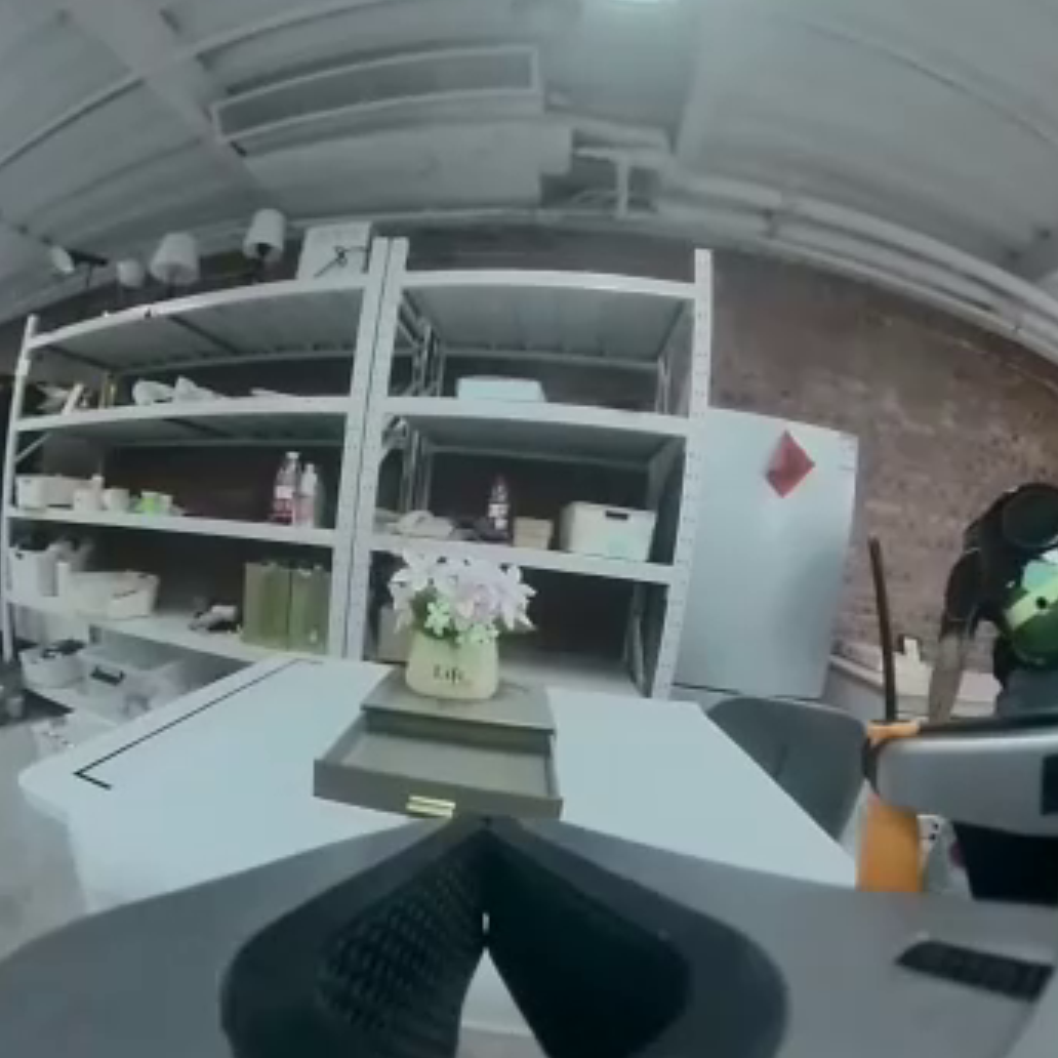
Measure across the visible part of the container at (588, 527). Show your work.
Physical size ≈ 26.8 cm
Opposite edges: (559, 524), (651, 537)
Apparent size = √((651 − 559)² + (537 − 524)²) = 93 px
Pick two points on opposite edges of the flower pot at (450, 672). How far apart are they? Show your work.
Physical size ≈ 11.6 cm
Opposite edges: (408, 662), (497, 674)
Apparent size = √((497 − 408)² + (674 − 662)²) = 90 px
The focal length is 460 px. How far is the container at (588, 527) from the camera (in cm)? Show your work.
Depth = focal length × physical size ÷ apparent size = 460 × 26.8 ÷ 93 = 132.6 cm
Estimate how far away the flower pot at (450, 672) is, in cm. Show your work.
Depth = focal length × physical size ÷ apparent size = 460 × 11.6 ÷ 90 = 59.3 cm
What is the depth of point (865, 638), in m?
1.721
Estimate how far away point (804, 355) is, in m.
1.665
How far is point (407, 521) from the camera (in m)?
1.415
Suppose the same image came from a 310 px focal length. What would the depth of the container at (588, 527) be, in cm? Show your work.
Depth = focal length × physical size ÷ apparent size = 310 × 26.8 ÷ 93 = 89.3 cm
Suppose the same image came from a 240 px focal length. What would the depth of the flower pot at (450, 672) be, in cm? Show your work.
Depth = focal length × physical size ÷ apparent size = 240 × 11.6 ÷ 90 = 30.9 cm
